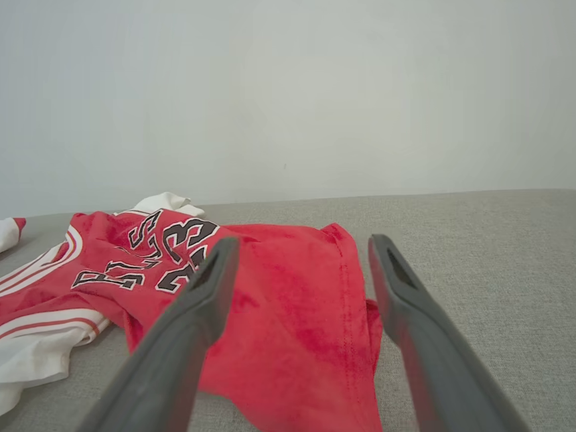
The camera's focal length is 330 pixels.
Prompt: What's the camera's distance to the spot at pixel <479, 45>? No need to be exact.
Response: It's about 52 centimeters away.

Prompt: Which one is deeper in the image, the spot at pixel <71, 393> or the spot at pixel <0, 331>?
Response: The spot at pixel <0, 331>.

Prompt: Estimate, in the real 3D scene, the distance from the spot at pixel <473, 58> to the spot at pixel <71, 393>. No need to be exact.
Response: They're about 68 centimeters apart.

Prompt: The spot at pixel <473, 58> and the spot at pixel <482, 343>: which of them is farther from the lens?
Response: The spot at pixel <473, 58>.

